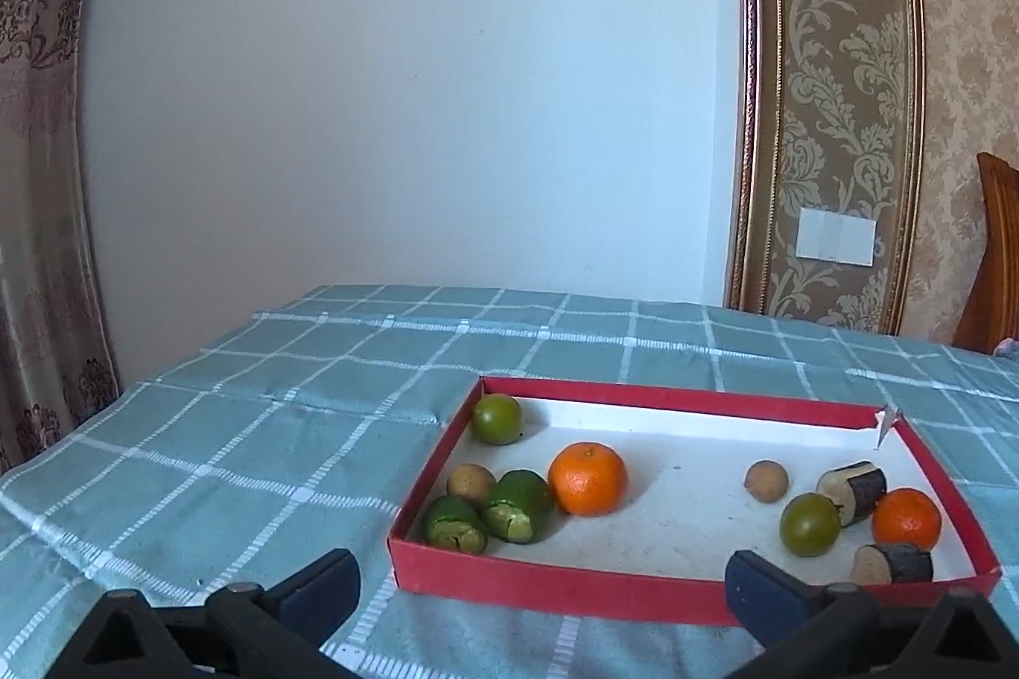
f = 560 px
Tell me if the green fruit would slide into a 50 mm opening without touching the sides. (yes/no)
Yes
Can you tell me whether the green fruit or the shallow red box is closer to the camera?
The shallow red box
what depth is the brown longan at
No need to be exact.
About 293 mm
